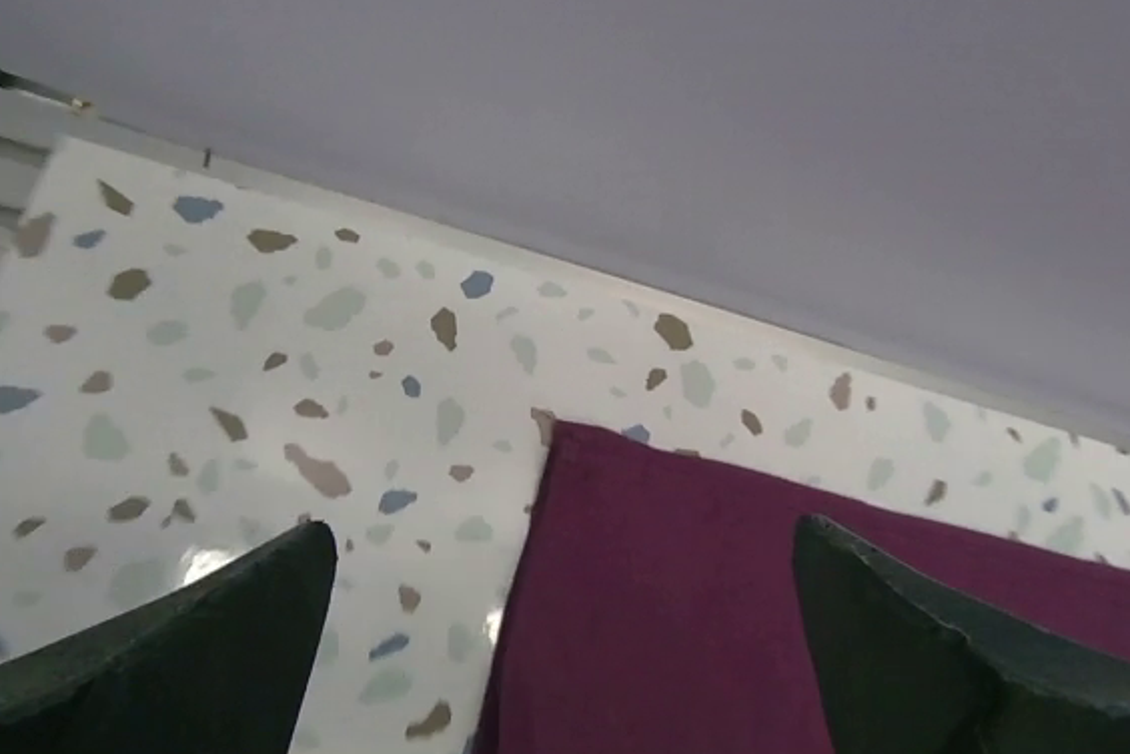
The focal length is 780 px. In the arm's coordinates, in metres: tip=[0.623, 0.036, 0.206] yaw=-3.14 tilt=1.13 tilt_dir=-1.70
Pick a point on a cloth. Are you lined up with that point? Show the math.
Cloth: at (650, 740)
Where the gripper would land, going straight down: (456, 579)
Offset right in the image ≈ 0.084 m
Offset up in the image ≈ -0.065 m
Image right, in the arm's axes = (cos(yaw), sin(yaw)) = (cos(-3.14), sin(-3.14)) = (-1.000, -0.002)
Image up, in the arm's axes = (-sin(yaw), cos(yaw)) = (0.002, -1.000)
Move = offset right · image right + offset up · image up = 0.084 · (-1.000, -0.002) + (-0.065) · (0.002, -1.000) = (-0.084, 0.065) m
New position = tip + move = (0.623, 0.036) + (-0.084, 0.065) = (0.539, 0.101) m
Distance to move = √((-0.084)² + 0.065²) = 0.106 m
Lined up (within 0.02 m)? 0.106 ≥ 0.02, so no
